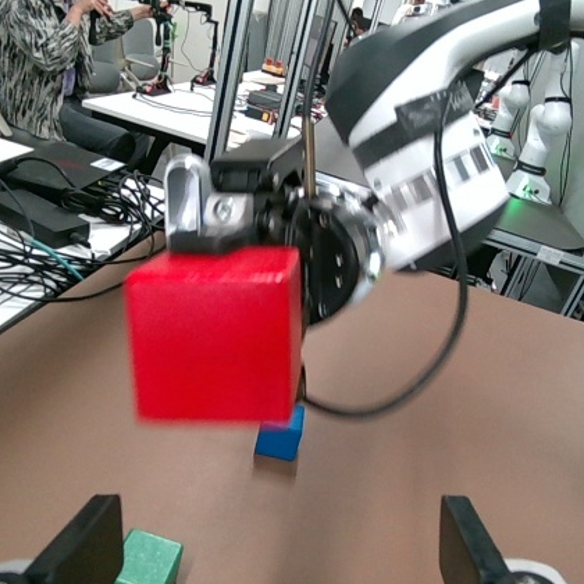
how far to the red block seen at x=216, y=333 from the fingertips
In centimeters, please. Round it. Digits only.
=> 10
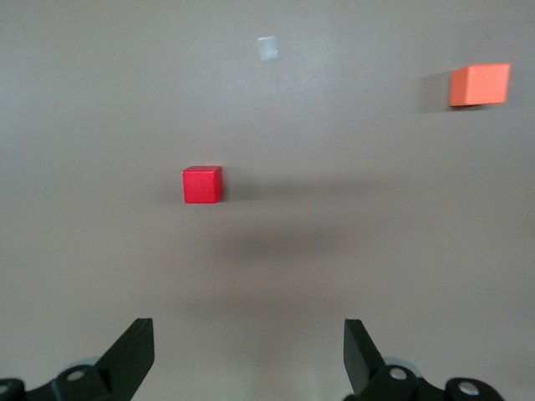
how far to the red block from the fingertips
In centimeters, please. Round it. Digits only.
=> 32
